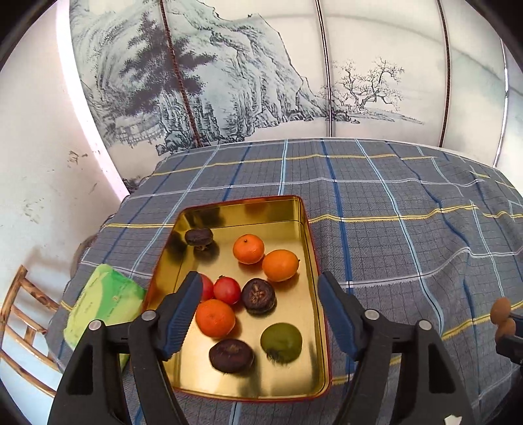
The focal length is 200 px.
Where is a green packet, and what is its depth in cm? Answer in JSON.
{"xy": [111, 298], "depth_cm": 17.6}
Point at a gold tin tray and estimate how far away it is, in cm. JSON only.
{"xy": [278, 219], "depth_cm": 29.7}
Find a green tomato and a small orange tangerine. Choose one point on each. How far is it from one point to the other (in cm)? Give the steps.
Green tomato: at (280, 340), depth ≈ 15.2 cm
Small orange tangerine: at (247, 248), depth ≈ 24.0 cm
Difference across the image ≈ 7.7 cm
Depth difference = 24.0 − 15.2 = 8.8 cm
Distance = √(difference across the image² + depth difference²) = √(7.7² + 8.8²) = 11.7 cm
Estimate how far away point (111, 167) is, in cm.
78.0
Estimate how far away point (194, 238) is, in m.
0.262
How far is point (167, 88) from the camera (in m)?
0.546
